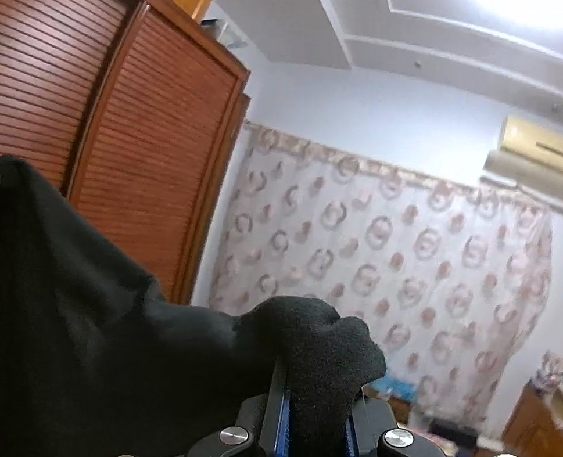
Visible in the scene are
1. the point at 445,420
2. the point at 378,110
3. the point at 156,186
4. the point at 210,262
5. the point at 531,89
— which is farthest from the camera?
the point at 210,262

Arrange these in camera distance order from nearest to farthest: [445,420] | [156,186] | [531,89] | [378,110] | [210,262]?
[156,186], [531,89], [445,420], [378,110], [210,262]

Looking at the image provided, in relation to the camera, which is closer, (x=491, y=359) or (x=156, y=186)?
(x=156, y=186)

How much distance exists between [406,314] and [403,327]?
0.291 ft

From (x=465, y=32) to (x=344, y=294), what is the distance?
1.782m

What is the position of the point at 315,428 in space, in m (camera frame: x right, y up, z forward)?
(0.008, -0.050, 0.079)

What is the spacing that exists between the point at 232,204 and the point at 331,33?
138.2 centimetres

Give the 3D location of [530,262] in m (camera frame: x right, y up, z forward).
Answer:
(1.539, -0.165, 1.830)

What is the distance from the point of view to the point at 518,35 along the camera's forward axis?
134.3 cm

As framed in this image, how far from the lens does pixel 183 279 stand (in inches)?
65.06

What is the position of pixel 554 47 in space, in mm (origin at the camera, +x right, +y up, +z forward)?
(1342, 997, 1264)

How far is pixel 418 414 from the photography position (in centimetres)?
192.5

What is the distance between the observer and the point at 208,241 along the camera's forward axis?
8.743 feet

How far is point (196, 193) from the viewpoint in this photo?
158.4 cm

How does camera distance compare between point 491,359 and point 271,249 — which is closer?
point 491,359

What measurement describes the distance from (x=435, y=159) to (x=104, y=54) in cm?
195.9

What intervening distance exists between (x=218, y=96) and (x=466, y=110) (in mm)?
1627

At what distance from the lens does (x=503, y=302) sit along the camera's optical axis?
1869 millimetres

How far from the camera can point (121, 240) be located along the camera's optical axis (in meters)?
1.234

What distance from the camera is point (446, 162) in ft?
6.931

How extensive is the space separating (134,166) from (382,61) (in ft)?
5.932

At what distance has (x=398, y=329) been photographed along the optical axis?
2.134 metres
